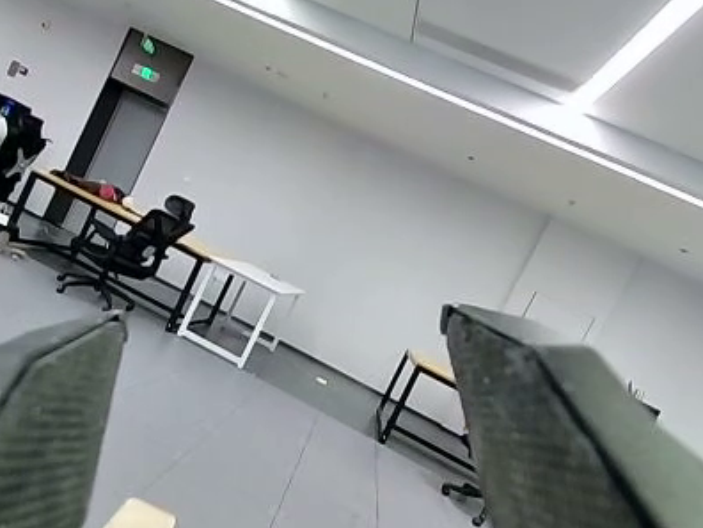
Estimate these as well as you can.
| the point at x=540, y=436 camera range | 2.8 in |
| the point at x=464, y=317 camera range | 3.7 in |
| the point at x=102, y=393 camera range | 3.3 in |
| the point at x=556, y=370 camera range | 2.9 in |
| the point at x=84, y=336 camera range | 3.1 in |
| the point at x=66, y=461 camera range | 2.9 in |
